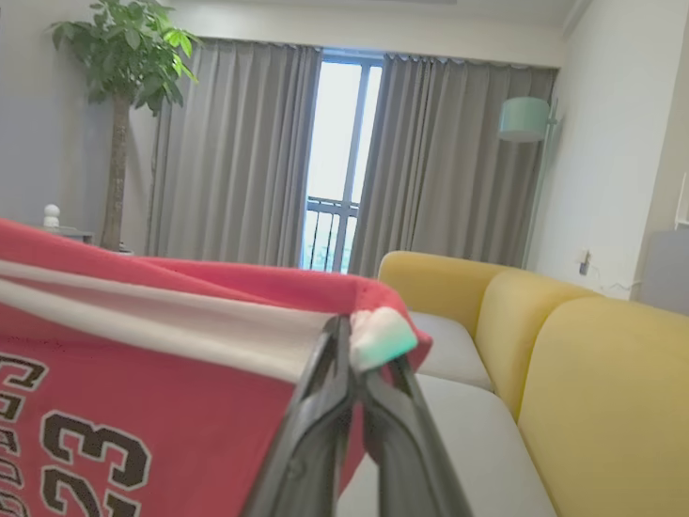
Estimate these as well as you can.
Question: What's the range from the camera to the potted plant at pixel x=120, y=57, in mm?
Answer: 2879 millimetres

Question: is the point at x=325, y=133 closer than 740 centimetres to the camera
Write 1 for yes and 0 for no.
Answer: 1

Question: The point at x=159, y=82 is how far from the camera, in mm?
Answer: 2944 millimetres

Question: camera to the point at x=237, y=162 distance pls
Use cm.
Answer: 368.1 centimetres

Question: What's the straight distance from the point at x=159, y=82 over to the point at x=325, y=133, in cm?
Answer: 127.7 centimetres

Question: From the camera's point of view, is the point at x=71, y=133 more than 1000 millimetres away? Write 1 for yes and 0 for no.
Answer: 1

